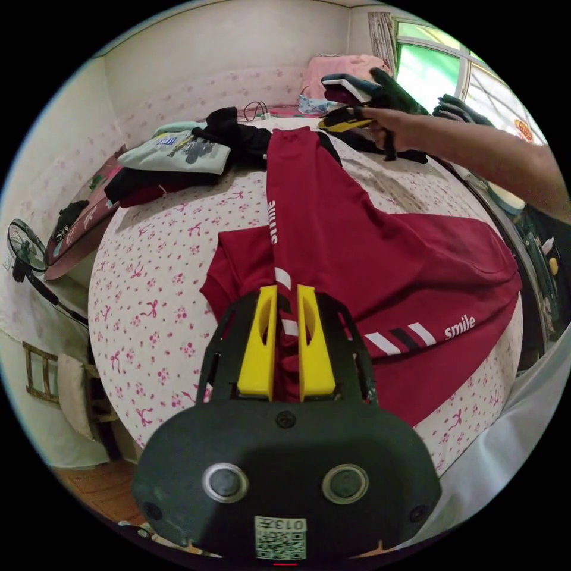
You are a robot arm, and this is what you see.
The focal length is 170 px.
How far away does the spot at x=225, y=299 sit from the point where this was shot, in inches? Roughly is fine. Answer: 6 in
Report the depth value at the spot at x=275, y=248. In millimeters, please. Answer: 169 mm
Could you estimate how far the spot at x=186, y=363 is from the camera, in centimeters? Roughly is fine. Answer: 14 cm
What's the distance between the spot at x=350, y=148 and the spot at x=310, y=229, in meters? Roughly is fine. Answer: 0.39 m
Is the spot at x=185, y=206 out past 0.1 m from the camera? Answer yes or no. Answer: yes
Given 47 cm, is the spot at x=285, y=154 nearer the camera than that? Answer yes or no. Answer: yes
